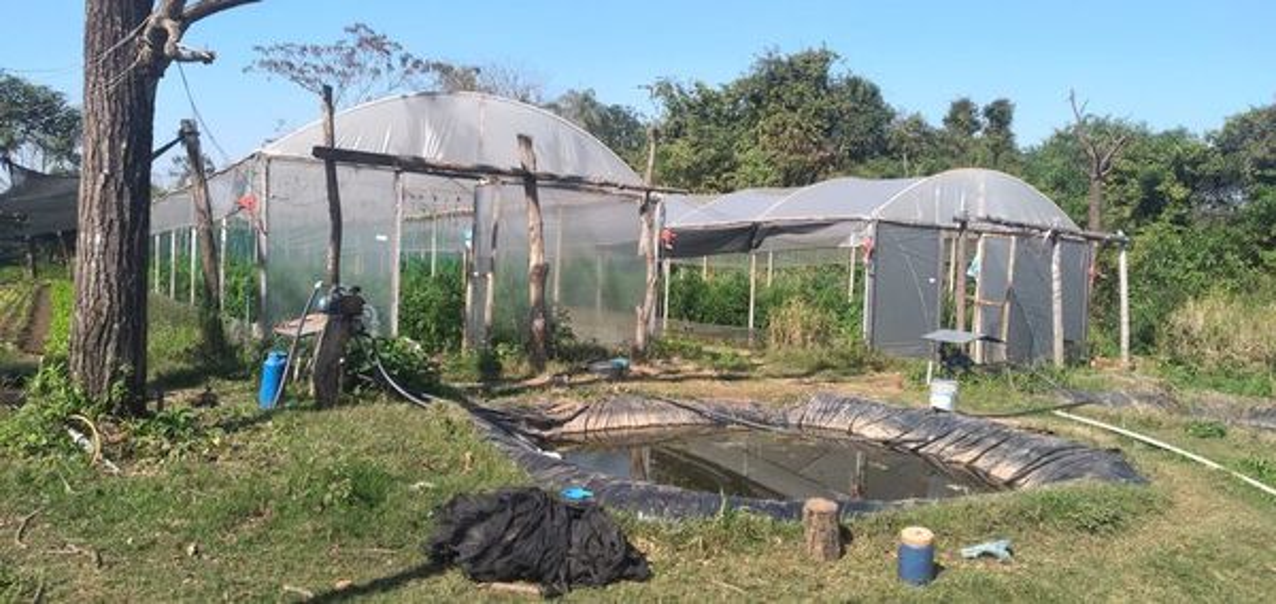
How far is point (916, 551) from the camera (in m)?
5.09
